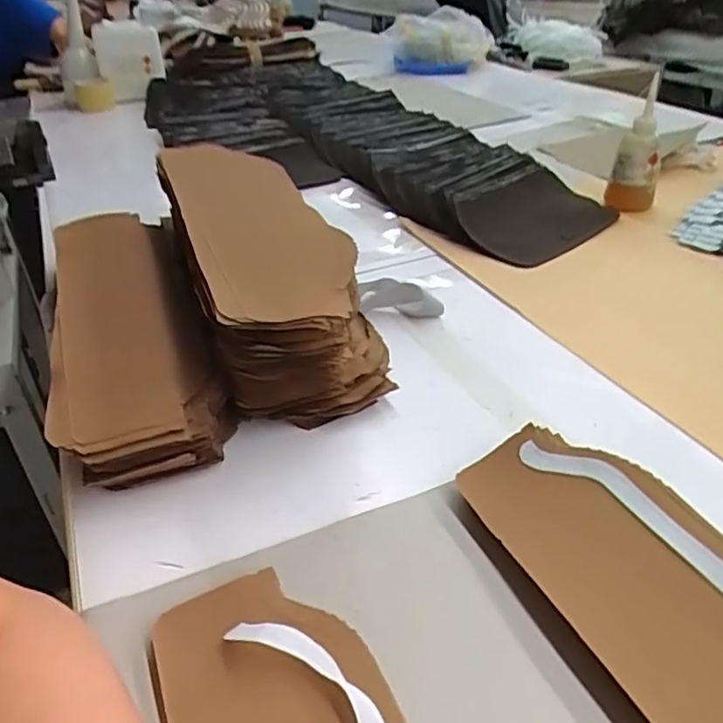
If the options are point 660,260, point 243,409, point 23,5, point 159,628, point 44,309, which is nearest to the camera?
point 159,628

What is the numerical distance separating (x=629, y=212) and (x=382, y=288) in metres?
0.434

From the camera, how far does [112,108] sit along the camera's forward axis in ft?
3.950

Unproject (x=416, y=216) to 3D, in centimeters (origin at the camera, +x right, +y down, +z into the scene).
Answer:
(7.7, -20.1, 84.5)

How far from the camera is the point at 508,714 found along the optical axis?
0.327m

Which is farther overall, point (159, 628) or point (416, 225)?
point (416, 225)

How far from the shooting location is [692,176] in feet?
3.214

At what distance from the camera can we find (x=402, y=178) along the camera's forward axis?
891 mm

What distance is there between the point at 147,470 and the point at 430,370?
0.269 metres

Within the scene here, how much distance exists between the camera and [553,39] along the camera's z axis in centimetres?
200.0

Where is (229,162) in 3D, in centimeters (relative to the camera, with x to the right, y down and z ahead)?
(-13.8, -20.7, 63.6)

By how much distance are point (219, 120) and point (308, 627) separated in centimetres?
95.3

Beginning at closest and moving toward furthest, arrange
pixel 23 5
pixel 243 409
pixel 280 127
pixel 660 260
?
pixel 243 409 < pixel 660 260 < pixel 280 127 < pixel 23 5

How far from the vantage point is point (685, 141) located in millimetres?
1008

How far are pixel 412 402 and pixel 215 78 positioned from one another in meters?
0.909

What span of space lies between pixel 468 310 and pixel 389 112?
0.708 meters

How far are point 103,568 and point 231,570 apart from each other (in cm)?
9.9

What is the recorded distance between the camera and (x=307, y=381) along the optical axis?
48.5 cm

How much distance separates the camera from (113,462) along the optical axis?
0.415 metres

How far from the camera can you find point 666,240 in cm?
78.9

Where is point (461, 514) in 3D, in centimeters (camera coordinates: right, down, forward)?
(6.9, 10.6, 42.2)

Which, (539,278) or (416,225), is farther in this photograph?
(416,225)

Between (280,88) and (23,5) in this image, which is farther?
(23,5)
